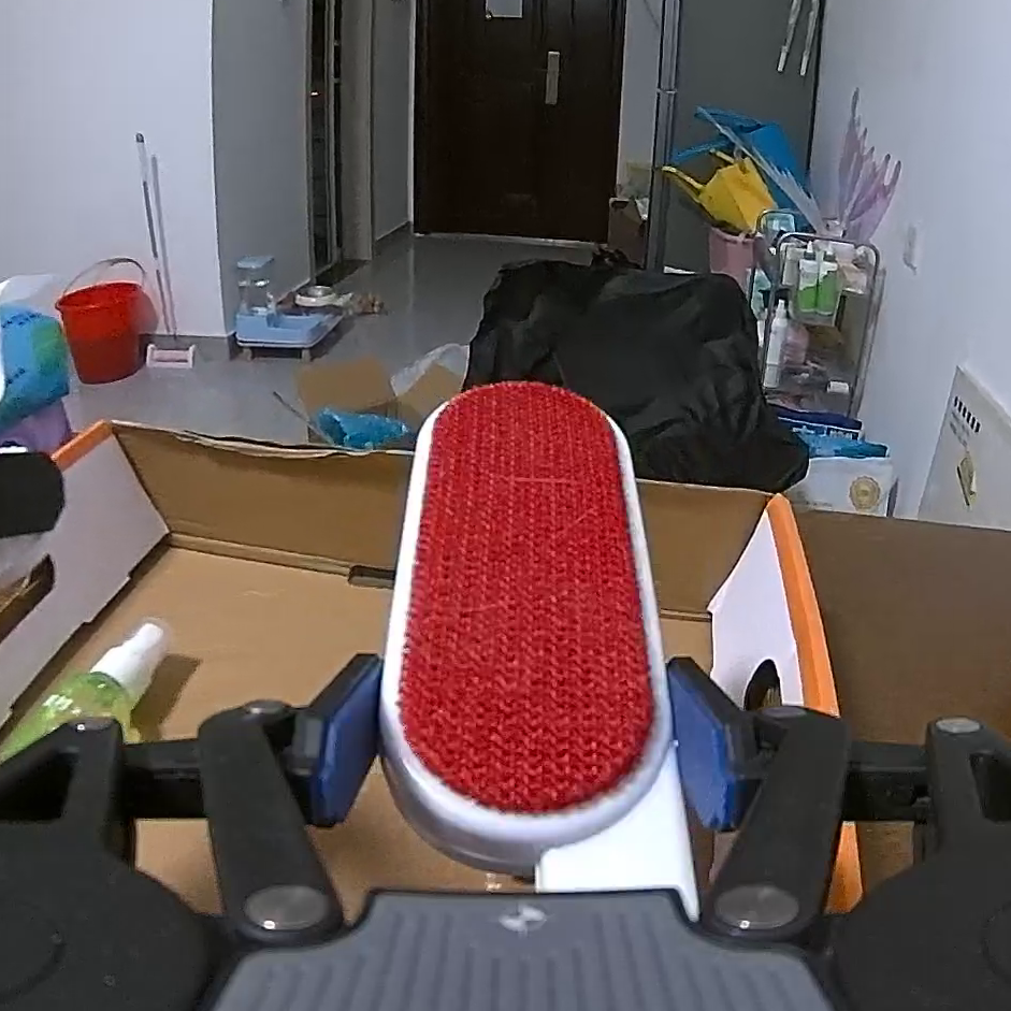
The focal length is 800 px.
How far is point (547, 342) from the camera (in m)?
1.39
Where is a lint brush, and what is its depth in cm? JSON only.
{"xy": [524, 602], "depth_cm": 14.0}
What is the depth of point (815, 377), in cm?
183.7
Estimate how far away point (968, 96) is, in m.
1.18
